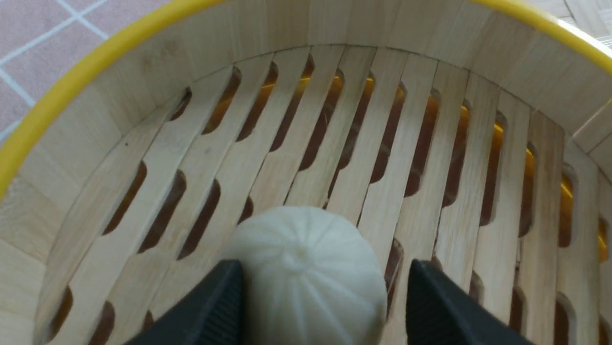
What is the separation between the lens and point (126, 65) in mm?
142

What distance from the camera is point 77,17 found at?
23.1 centimetres

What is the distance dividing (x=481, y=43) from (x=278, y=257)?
0.410ft

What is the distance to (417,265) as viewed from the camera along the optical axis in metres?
0.11

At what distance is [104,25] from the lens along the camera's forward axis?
228 mm

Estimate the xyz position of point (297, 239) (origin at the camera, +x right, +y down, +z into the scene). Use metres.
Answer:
(-0.002, 0.018, 0.116)

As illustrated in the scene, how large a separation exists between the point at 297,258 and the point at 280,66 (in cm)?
9.4

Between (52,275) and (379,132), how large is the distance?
0.12m

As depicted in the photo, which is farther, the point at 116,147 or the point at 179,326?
the point at 116,147

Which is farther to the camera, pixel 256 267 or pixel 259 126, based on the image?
pixel 259 126

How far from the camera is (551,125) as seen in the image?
176mm

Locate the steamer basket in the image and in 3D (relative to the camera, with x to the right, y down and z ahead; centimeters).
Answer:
(56,110), at (-7.3, -1.8, 12.8)

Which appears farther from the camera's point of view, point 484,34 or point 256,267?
point 484,34

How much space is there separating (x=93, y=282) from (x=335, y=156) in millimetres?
92

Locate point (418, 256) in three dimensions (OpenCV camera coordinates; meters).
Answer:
(0.038, 0.028, 0.145)

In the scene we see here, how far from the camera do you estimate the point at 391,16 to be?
0.583 feet

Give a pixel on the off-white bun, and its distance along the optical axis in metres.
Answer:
(306, 259), 0.111 metres

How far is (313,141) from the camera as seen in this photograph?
16.9 cm

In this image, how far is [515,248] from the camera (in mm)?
148
